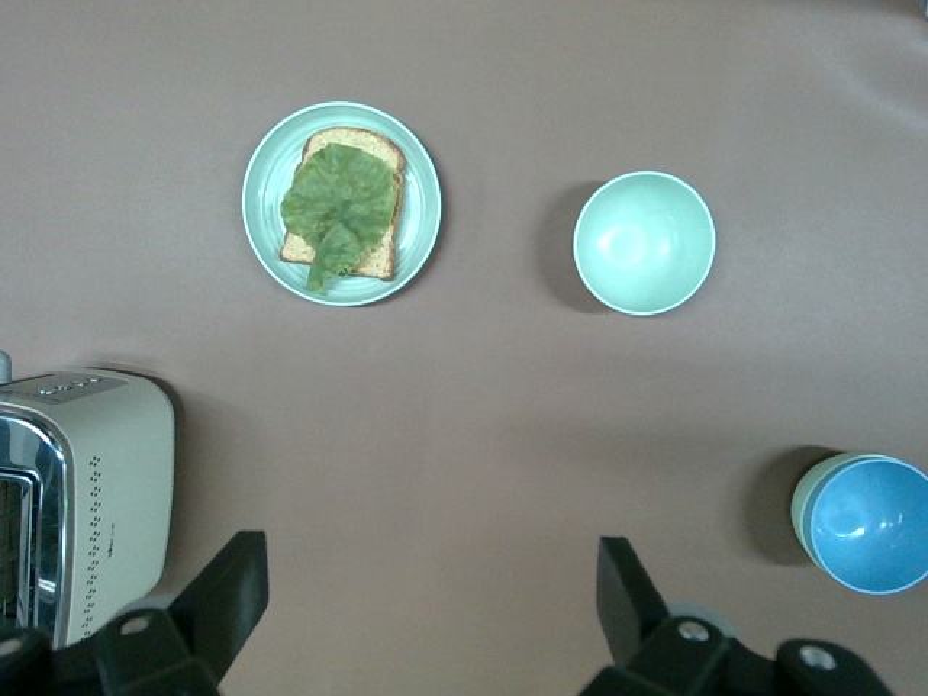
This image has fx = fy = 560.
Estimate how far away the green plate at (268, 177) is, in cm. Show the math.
Real size ≈ 20.1 cm
Opposite edges: (342, 102), (342, 305)
Size in the image = 305 - 102 = 203 px
Depth = focal length * real size / size in the image = 560 * 20.1 / 203 = 55.4 cm
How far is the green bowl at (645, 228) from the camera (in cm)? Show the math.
Real size ≈ 13.5 cm
Opposite edges: (644, 171), (644, 313)
Size in the image = 313 - 171 = 142 px
Depth = focal length * real size / size in the image = 560 * 13.5 / 142 = 53.2 cm
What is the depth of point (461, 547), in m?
0.62
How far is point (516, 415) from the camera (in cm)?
60.7
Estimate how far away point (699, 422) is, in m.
0.60
